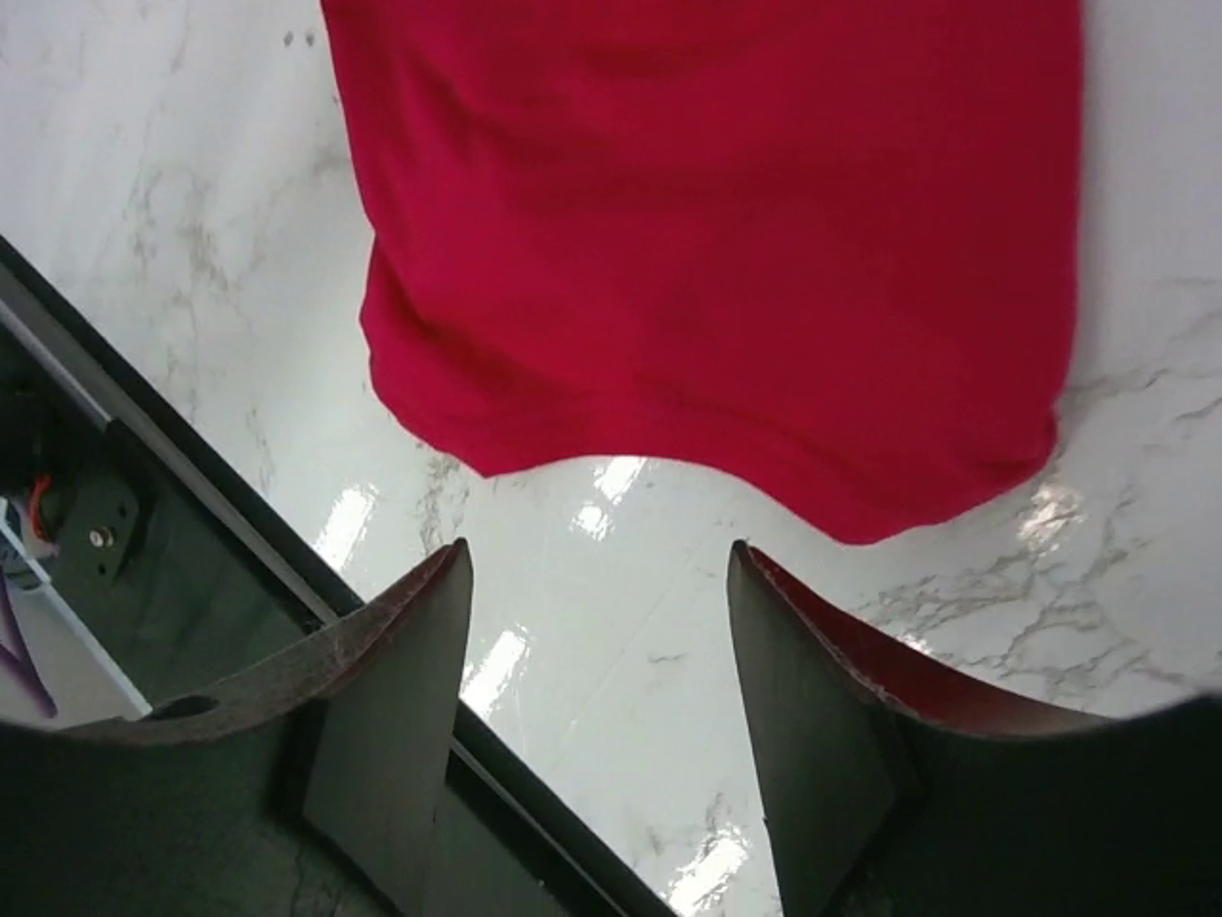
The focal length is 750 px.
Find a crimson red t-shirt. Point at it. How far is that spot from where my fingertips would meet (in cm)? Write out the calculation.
Where the fingertips would meet: at (597, 564), depth: about 14.9 cm
Crimson red t-shirt: at (757, 239), depth: about 21.0 cm
Forward = object depth - fingertip depth = 21.0 - 14.9 = 6.1 cm
Right of the fingertips: about 4.4 cm
Down from the fingertips: about -8.3 cm
Straight-line distance = sqrt(forward^2 + right^2 + down^2) = sqrt(6.1^2 + 4.4^2 + (-8.3)^2) = 11.2 cm
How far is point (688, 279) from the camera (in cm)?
22.6
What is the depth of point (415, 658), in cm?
10.6
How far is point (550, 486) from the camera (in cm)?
27.1
